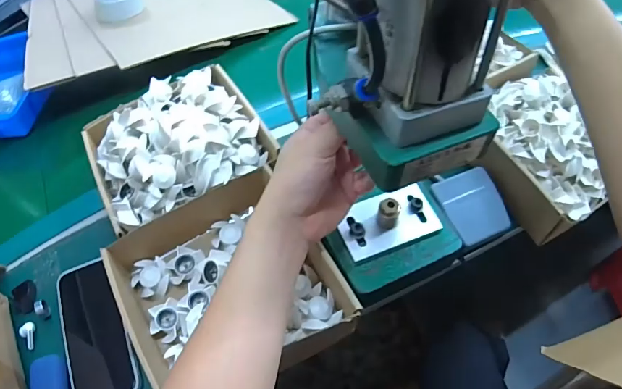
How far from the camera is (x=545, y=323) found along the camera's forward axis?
1.113 meters

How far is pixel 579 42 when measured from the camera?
250mm

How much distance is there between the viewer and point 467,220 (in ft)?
1.555

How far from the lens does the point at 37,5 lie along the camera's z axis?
0.750 m

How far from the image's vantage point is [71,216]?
0.521 m

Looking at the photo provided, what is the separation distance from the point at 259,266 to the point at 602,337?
0.501 m

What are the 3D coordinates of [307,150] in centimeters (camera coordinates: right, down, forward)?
(-0.3, -3.6, 36.6)

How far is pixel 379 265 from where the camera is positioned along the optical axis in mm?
430

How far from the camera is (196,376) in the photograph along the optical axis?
0.294 metres

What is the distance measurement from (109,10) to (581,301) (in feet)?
4.676

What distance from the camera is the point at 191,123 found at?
473mm

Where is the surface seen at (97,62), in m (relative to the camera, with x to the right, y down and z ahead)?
(-0.314, -0.209, 0.595)

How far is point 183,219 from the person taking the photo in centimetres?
49.6

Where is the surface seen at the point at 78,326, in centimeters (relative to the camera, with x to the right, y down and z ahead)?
(-25.9, 13.7, 43.0)
